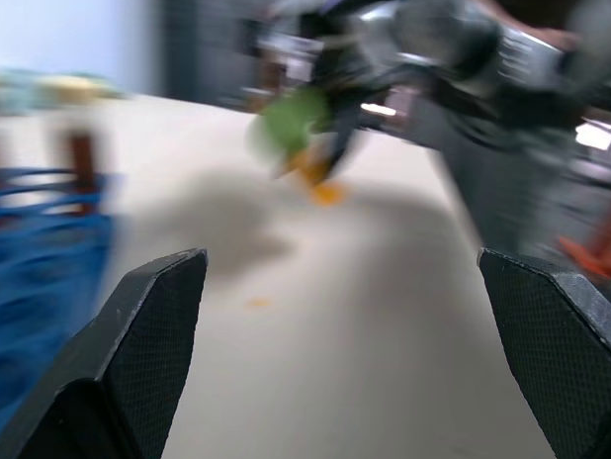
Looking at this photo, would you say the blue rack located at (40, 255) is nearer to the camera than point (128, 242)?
yes
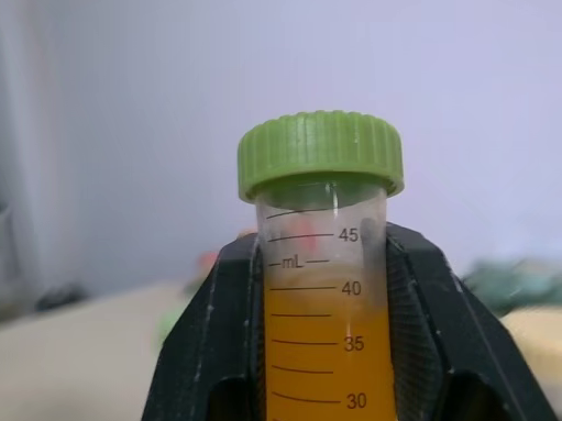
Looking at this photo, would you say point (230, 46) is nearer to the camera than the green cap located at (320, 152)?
no
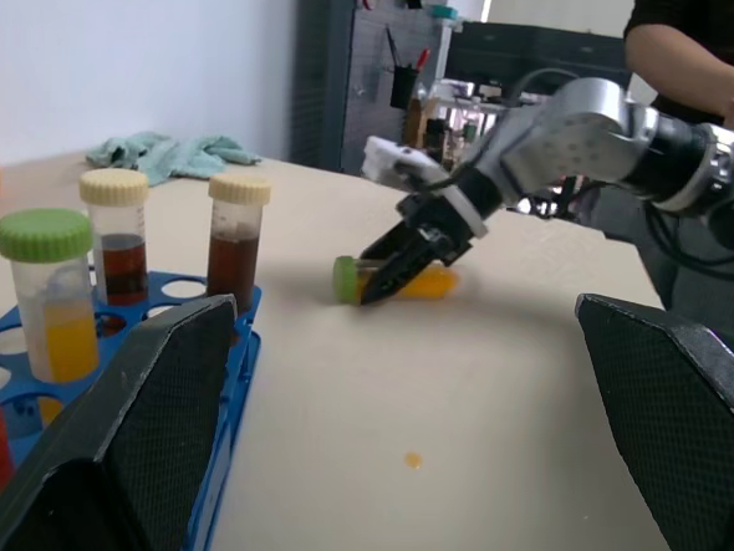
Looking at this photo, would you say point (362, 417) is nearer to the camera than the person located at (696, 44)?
yes
